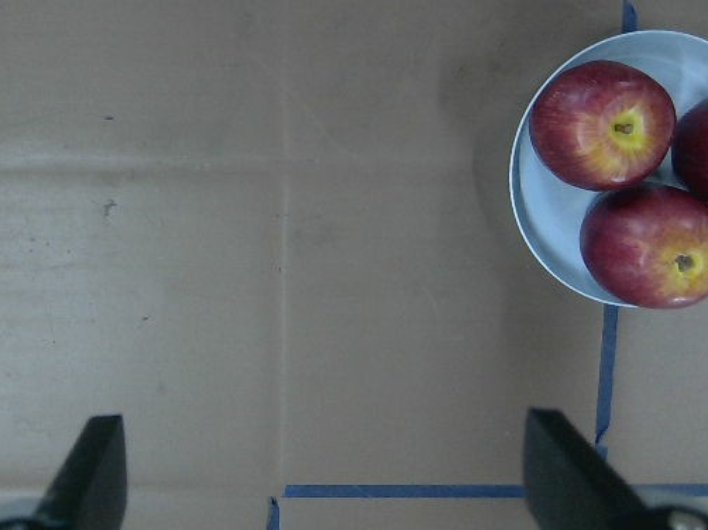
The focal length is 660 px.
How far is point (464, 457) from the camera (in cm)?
47.0
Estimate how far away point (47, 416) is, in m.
0.464
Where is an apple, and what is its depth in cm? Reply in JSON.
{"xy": [602, 120], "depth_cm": 37.5}
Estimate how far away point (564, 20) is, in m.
0.437
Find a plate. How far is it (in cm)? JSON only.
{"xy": [681, 61], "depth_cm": 43.3}
